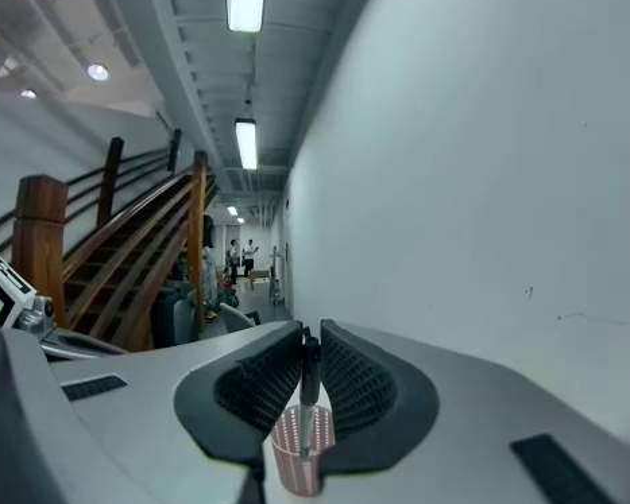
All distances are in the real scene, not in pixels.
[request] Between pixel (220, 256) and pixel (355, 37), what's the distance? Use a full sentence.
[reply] The distance from pixel (220, 256) to pixel (355, 37) is 409.9 cm.
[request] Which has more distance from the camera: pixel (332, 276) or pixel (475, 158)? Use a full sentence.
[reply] For pixel (475, 158) versus pixel (332, 276), the deeper object is pixel (332, 276).
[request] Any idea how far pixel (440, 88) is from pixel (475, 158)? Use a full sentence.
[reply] The actual distance between pixel (440, 88) and pixel (475, 158) is close to 22.2 cm.
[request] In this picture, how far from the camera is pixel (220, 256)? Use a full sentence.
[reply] Relative to the camera, pixel (220, 256) sits at a depth of 396.9 cm.
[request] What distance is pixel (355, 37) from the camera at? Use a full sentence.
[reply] From the lens, pixel (355, 37) is about 70.4 cm away.
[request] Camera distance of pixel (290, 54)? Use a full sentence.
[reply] Along the camera's viewing axis, pixel (290, 54) is 119.1 cm out.
